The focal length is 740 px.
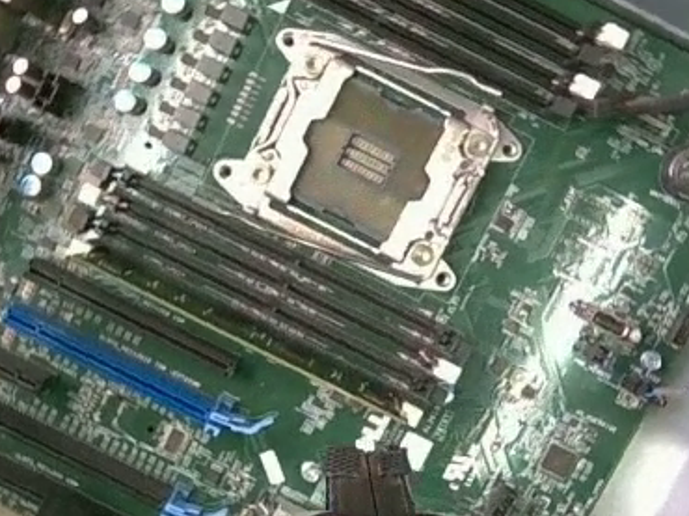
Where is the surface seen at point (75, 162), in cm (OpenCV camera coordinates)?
(-10.7, -3.8, 28.7)

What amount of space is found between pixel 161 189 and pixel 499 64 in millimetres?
138

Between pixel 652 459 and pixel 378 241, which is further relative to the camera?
pixel 652 459

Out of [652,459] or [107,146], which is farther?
[652,459]

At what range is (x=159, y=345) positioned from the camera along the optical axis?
0.29 m

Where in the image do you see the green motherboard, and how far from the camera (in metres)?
(550, 302), 0.290 metres

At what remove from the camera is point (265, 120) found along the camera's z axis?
0.926 feet

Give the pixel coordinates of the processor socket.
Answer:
[365,164]

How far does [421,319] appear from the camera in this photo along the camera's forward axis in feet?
0.94

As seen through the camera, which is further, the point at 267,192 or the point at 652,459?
the point at 652,459

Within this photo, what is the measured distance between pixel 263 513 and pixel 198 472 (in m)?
0.03

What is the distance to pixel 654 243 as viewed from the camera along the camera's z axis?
0.29 m

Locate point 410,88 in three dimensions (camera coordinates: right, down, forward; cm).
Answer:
(2.5, -6.5, 28.2)

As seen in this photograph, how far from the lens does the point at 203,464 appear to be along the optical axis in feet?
0.97

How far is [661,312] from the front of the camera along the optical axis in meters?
0.29

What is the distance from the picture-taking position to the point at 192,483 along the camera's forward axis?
0.30 metres

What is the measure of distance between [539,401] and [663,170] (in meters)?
0.10

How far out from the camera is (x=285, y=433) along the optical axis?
0.29 metres

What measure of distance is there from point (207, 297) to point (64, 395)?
0.07 meters
